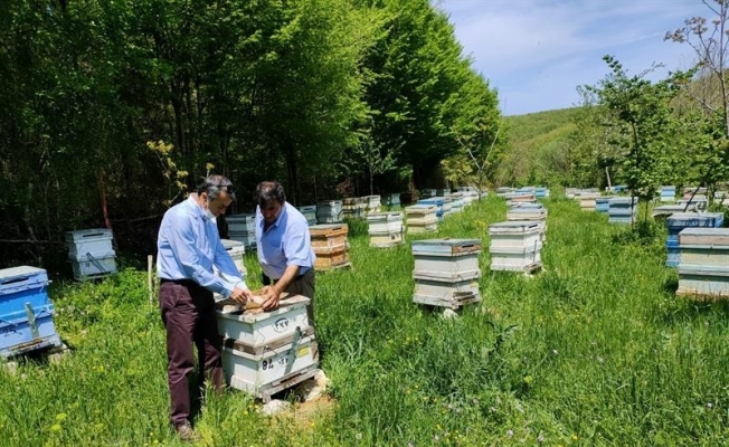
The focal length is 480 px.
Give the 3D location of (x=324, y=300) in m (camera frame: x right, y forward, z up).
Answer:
(-0.54, 6.57, -1.05)

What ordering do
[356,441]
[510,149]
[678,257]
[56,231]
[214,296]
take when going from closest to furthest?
[356,441] → [214,296] → [678,257] → [56,231] → [510,149]

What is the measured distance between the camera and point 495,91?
50500 millimetres

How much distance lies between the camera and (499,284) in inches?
292

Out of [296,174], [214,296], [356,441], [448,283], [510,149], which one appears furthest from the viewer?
[510,149]

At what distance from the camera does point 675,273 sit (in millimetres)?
7617

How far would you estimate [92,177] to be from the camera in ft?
33.9

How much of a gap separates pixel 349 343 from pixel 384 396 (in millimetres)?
1185

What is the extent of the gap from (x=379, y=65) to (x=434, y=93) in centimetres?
554

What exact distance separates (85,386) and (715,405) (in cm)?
528

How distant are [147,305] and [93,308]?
0.73m

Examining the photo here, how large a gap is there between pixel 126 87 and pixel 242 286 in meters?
9.61

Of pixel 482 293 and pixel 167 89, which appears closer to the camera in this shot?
pixel 482 293

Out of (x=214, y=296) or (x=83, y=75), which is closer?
(x=214, y=296)

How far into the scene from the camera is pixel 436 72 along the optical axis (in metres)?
25.3

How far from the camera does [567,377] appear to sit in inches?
161

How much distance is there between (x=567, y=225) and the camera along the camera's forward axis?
551 inches

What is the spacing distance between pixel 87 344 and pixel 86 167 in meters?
4.95

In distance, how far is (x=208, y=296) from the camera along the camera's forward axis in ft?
13.1

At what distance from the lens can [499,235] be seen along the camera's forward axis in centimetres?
793

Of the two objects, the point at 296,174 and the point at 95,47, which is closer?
the point at 95,47

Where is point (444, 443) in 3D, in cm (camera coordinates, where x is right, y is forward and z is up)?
(57, 339, -156)

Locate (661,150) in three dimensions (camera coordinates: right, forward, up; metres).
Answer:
(6.45, 10.40, 1.59)
